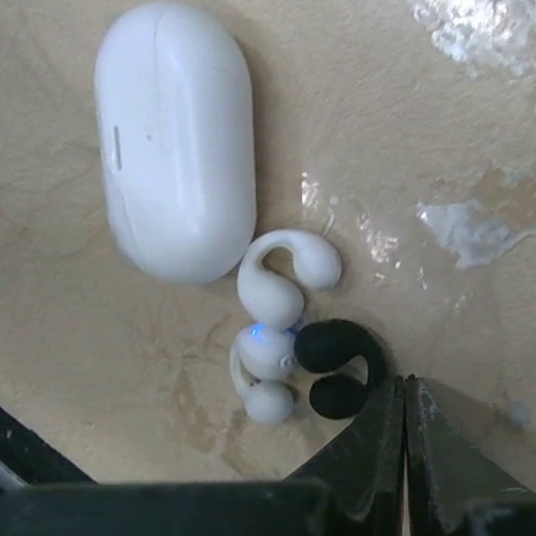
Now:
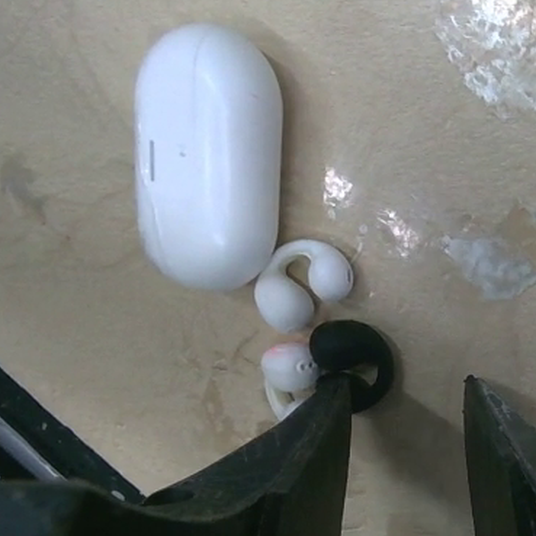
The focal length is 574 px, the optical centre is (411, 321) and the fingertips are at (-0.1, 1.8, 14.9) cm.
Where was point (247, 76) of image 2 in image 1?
[210, 49]
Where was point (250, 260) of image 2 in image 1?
[229, 247]
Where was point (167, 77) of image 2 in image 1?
[127, 56]
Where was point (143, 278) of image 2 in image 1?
[106, 266]
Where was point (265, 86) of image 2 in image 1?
[229, 59]
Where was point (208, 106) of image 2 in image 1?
[172, 84]
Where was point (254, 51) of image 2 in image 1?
[215, 23]
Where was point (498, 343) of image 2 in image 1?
[479, 312]
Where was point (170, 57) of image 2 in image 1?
[129, 34]
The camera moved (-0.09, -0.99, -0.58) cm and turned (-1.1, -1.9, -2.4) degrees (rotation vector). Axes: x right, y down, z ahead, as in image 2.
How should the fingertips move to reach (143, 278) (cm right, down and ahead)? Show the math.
Match in image 1: (106, 266)
Lens distortion: small
Without the rotation = (106, 266) rotated by (1.1, 1.9, 2.4) degrees = (132, 244)
Disparity in y = 244 - 278 = -34 px
Pixels from centre = 244 - 321 = -77 px
Depth = (focal length × move down - pixels from centre × move ahead) / disparity = (574 × (-0.99) - (-77) × (-0.58)) / (-34) = (-568.26 - 44.66) / (-34) = -612.92 / (-34) = 18.0 cm
Right of the camera = (x - centre x) × depth / focal length = (143 - 411) × 18.0 / 574 = -8.4 cm
Down from the camera = (y - centre y) × depth / focal length = (278 - 321) × 18.0 / 574 = -1.3 cm
From the fingertips = (right, down, depth) - fingertips = (-8.4, -1.3, 18.0) - (-0.1, 1.8, 14.9) = (-8.3, -3.1, 3.1) cm
Would closing now pinch that exact spot? no
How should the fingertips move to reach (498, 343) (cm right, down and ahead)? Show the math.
Match in image 1: (479, 312)
Lens distortion: small
Without the rotation = (479, 312) rotated by (1.1, 1.9, 2.4) degrees = (499, 304)
Disparity in y = 304 - 343 = -39 px
Pixels from centre = 304 - 321 = -17 px
Depth = (focal length × move down - pixels from centre × move ahead) / disparity = (574 × (-0.99) - (-17) × (-0.58)) / (-39) = (-568.26 - 9.86) / (-39) = -578.12 / (-39) = 14.8 cm
Right of the camera = (x - centre x) × depth / focal length = (498 - 411) × 14.8 / 574 = 2.2 cm
Down from the camera = (y - centre y) × depth / focal length = (343 - 321) × 14.8 / 574 = 0.6 cm
From the fingertips = (right, down, depth) - fingertips = (2.2, 0.6, 14.8) - (-0.1, 1.8, 14.9) = (2.3, -1.2, -0.1) cm
Would closing now pinch that exact spot? maybe
